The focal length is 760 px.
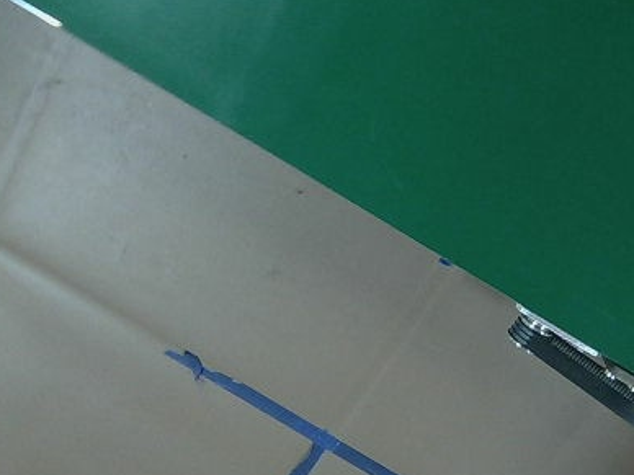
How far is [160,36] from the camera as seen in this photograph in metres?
0.346

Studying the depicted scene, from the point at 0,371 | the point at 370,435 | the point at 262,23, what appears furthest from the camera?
the point at 0,371

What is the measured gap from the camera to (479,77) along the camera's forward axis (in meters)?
0.326

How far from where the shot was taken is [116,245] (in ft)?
1.511

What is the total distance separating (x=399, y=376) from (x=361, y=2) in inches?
8.75

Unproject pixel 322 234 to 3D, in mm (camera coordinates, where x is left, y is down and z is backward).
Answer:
(-3, -2, -434)

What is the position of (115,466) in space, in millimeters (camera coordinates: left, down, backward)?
(132, 150, -502)

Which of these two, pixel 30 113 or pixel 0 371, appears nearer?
pixel 30 113

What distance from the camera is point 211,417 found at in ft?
1.572

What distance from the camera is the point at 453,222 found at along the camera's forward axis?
343 mm

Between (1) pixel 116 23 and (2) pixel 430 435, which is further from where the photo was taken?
(2) pixel 430 435

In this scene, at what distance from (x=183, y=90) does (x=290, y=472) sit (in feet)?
0.838

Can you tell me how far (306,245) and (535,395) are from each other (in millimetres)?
162

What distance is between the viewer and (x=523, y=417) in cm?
43.9

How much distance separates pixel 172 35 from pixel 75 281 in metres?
0.191

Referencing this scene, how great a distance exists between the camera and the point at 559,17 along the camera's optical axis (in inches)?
12.36

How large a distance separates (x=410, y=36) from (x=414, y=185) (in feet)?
0.212

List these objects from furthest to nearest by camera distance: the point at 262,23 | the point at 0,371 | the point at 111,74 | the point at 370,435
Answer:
the point at 0,371, the point at 370,435, the point at 111,74, the point at 262,23

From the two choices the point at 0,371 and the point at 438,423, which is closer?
the point at 438,423

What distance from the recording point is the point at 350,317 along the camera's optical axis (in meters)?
0.444

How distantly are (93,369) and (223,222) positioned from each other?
133mm

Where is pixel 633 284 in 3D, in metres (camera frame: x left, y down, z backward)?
(-0.145, 0.022, -0.335)

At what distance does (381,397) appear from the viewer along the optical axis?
45.4 cm
